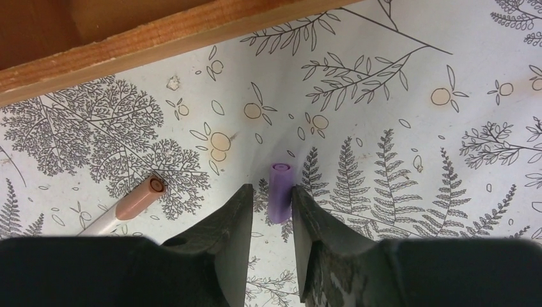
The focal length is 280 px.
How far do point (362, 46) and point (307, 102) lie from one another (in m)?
0.034

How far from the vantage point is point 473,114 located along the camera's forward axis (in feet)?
0.421

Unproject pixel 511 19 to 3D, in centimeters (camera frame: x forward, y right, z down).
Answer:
(11.3, 9.8, -5.6)

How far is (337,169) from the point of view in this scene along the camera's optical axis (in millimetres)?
145

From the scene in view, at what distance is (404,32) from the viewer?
0.388 ft

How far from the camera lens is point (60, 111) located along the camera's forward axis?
0.484 feet

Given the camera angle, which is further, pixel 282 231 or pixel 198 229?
pixel 282 231

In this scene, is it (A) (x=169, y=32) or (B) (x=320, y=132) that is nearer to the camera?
(A) (x=169, y=32)

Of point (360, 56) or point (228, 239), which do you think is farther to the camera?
point (360, 56)

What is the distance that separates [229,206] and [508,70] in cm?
13.3

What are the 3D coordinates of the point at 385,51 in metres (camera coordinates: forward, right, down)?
(0.122, 0.049, -0.047)

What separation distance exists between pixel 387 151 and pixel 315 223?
0.070 meters

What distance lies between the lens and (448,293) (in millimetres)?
30

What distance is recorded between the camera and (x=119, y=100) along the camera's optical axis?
0.466 ft

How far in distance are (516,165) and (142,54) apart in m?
0.174

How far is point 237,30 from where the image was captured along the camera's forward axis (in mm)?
109

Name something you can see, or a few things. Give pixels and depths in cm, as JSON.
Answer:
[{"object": "purple cap", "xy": [280, 185], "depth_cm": 14.6}, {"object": "tray", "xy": [127, 48], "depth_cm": 8.4}]

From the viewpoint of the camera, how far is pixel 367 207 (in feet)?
0.499
